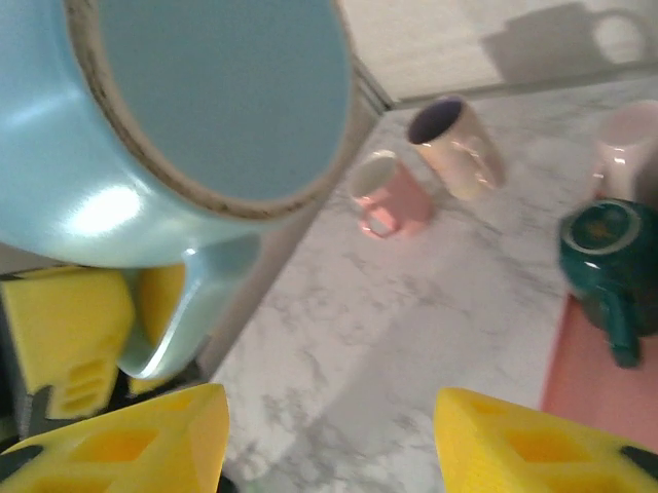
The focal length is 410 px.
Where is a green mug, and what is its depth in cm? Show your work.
Position in the image: (609, 238)
Endpoints: (608, 199), (608, 342)
Apparent size = 342 - 199 = 143 px
True size ≈ 10.8 cm
Depth = focal length · true size / apparent size = 410 · 10.8 / 143 = 31.0 cm
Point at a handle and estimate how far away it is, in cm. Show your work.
Position in the image: (615, 302)
Endpoints: (607, 329), (634, 325)
Apparent size = √((634 - 607)² + (329 - 325)²) = 27 px
True size ≈ 1.9 cm
Depth = focal length · true size / apparent size = 410 · 1.9 / 27 = 28.9 cm
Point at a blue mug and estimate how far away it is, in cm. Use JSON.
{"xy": [170, 127], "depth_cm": 5.8}
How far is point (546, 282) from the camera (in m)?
0.422
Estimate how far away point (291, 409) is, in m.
0.574
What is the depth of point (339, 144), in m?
0.082
